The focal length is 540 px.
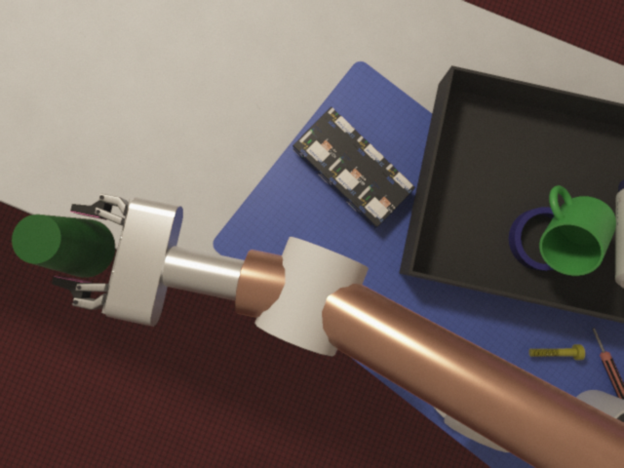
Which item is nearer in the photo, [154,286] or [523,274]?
[154,286]

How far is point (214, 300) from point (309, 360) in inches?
12.58

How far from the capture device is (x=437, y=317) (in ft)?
2.653

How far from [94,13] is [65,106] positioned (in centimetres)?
15.3

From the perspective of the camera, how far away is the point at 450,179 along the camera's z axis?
0.821 metres

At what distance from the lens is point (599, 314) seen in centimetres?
73.8

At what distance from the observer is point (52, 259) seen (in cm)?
50.3

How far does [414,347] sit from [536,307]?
0.431m

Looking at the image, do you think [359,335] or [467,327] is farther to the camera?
[467,327]

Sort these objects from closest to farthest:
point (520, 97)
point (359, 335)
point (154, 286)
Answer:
point (359, 335) → point (154, 286) → point (520, 97)

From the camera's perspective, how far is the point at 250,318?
1.531 meters

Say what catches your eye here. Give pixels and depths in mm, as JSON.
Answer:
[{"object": "cup", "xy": [64, 244], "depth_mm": 507}, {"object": "bolt", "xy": [560, 352], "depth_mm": 791}, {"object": "screwdriver", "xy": [610, 370], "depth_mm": 794}, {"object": "box", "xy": [353, 168], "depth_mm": 788}]

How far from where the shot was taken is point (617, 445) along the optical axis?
15.76 inches

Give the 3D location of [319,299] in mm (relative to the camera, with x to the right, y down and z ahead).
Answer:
(7, 61, 498)

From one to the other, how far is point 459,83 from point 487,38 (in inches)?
4.16

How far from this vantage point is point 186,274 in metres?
0.525

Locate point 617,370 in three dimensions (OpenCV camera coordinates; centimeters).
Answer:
(45.3, 20.1, 79.8)

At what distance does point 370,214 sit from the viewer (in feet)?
2.570
